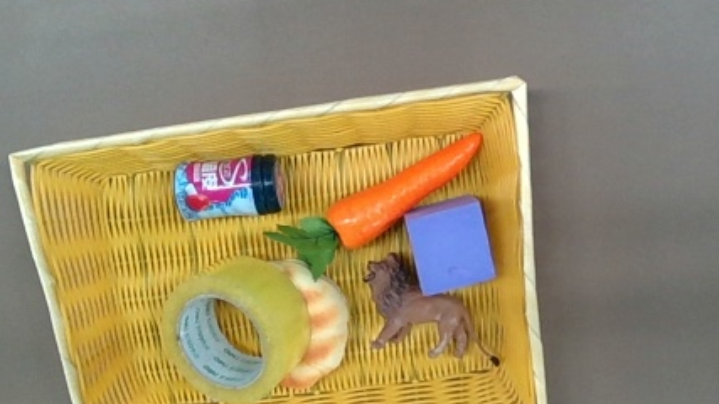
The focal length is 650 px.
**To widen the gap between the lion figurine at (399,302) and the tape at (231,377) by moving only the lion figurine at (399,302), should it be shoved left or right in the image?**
Right.

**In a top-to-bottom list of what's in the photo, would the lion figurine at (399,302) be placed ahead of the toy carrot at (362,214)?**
No.

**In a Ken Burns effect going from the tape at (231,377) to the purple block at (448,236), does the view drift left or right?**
Right.

